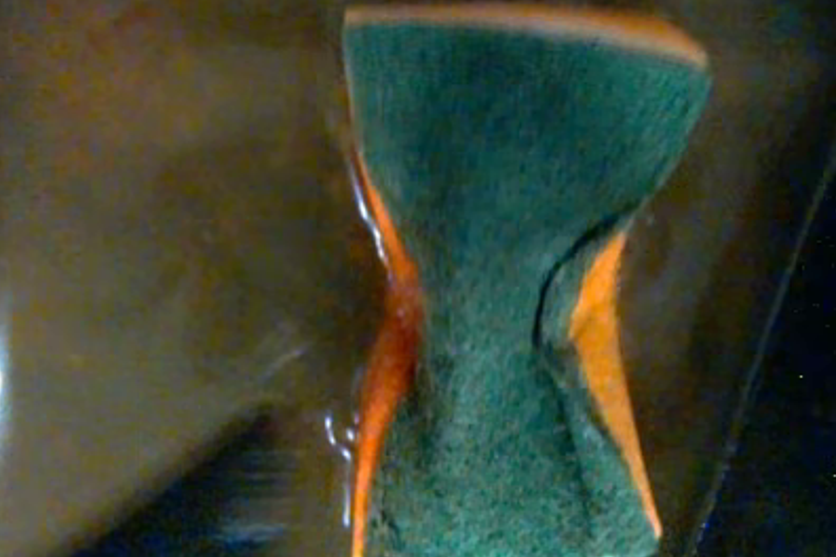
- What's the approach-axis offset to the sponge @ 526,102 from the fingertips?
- 0.017 m.
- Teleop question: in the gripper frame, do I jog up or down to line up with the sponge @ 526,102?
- Up.
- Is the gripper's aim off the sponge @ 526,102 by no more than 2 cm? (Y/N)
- N.
